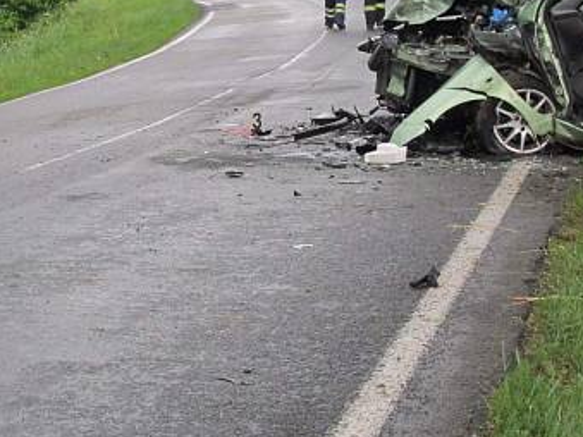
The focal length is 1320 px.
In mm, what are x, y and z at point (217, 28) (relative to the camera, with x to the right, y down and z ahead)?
(-1610, -4156, 28749)

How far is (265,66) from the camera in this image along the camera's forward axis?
1996 cm

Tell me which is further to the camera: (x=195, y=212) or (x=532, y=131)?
(x=532, y=131)

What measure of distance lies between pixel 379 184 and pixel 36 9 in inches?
858

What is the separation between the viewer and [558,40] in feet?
32.5

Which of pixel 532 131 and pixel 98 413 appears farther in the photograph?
pixel 532 131

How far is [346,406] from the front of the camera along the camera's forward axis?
5074mm

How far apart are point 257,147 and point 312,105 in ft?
8.89

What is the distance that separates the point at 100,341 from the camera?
595cm

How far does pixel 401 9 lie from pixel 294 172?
2.57m

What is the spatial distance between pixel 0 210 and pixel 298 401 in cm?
452

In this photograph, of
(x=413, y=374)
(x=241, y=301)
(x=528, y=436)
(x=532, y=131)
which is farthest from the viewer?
(x=532, y=131)

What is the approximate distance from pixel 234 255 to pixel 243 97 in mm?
8409

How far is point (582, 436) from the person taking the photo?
4569 millimetres

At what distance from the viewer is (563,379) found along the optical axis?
5.32 m

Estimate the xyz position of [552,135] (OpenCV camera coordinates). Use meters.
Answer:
(1.96, -0.64, 10.26)

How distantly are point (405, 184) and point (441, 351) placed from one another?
14.0ft

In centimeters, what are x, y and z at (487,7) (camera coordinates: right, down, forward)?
(178, -193, 1226)

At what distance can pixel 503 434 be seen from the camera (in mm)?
4635

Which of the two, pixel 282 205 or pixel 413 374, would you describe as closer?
pixel 413 374

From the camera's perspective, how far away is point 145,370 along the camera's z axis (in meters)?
5.53

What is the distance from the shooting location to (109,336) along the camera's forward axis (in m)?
6.04

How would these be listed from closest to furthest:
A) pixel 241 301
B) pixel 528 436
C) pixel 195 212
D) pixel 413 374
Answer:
1. pixel 528 436
2. pixel 413 374
3. pixel 241 301
4. pixel 195 212
